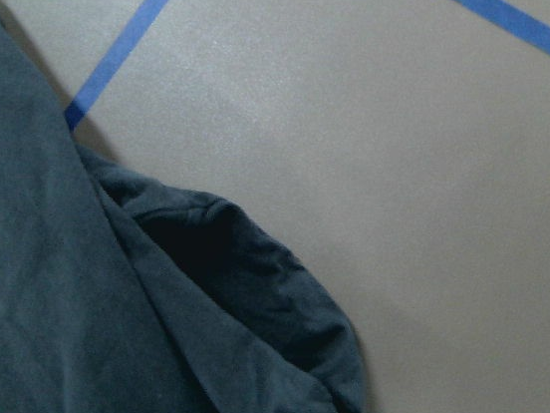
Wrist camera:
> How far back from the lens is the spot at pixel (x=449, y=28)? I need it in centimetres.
18.7
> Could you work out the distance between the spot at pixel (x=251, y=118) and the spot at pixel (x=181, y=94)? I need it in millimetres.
34
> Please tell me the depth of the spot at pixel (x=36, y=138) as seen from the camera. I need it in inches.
7.2
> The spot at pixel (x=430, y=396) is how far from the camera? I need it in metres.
0.168
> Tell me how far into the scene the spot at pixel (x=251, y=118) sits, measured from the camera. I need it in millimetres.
196
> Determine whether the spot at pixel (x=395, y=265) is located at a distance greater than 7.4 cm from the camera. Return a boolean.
True
